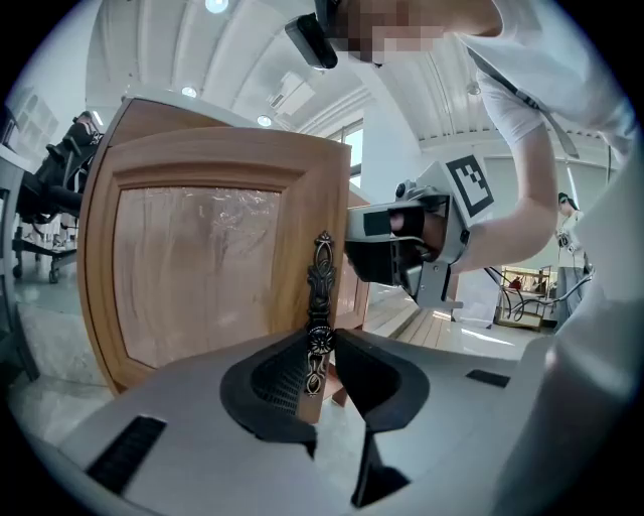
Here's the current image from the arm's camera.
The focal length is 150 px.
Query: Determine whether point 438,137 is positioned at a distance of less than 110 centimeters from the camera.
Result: No.
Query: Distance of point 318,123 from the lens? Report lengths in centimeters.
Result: 442.1 centimeters.
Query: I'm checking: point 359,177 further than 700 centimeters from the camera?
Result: No.
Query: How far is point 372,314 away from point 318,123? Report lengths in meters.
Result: 6.228 meters.
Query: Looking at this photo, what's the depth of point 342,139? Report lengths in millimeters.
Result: 4302 millimeters.
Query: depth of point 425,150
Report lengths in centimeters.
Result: 227.8 centimeters.
